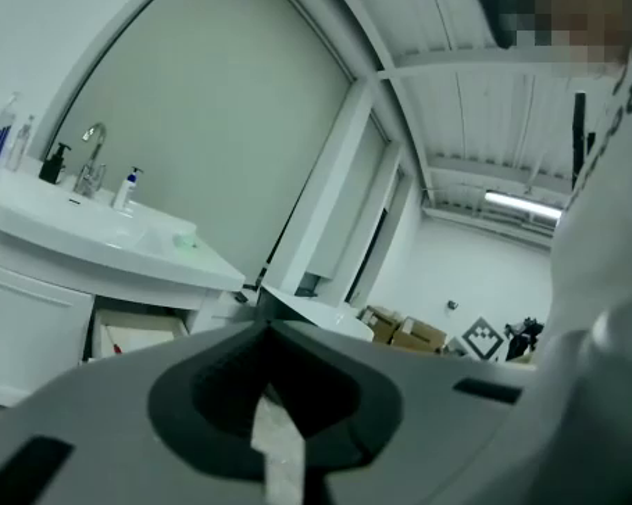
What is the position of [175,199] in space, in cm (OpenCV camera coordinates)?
(-71.6, -26.3, 89.8)

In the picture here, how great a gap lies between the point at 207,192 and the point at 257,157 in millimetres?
393

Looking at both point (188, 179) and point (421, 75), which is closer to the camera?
point (188, 179)

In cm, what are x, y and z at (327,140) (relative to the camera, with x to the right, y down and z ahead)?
(12.0, -91.5, 159.8)

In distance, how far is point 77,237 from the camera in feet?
0.758

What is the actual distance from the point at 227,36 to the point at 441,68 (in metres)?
1.650

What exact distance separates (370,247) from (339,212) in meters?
1.232

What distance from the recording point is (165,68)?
0.583m

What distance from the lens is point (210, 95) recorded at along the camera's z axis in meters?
0.804

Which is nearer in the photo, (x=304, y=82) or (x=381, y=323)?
(x=304, y=82)

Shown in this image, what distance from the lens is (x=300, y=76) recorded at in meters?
1.172

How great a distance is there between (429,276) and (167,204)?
4232 mm

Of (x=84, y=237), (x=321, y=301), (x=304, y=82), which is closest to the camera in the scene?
(x=84, y=237)

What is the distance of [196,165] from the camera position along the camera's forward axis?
0.914 metres

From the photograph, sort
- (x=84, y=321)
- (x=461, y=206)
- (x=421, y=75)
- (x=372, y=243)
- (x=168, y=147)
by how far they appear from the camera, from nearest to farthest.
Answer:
(x=84, y=321) < (x=168, y=147) < (x=421, y=75) < (x=372, y=243) < (x=461, y=206)

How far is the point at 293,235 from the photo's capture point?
1572mm

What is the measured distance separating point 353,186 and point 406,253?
2.292 m

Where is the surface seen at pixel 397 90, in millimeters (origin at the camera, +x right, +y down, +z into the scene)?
(860, -1491, 1649)

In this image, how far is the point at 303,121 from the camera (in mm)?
1346

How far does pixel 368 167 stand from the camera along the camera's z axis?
7.351 feet

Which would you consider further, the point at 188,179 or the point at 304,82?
the point at 304,82

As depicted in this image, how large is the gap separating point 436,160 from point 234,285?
3229mm

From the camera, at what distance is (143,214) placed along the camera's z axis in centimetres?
64.6
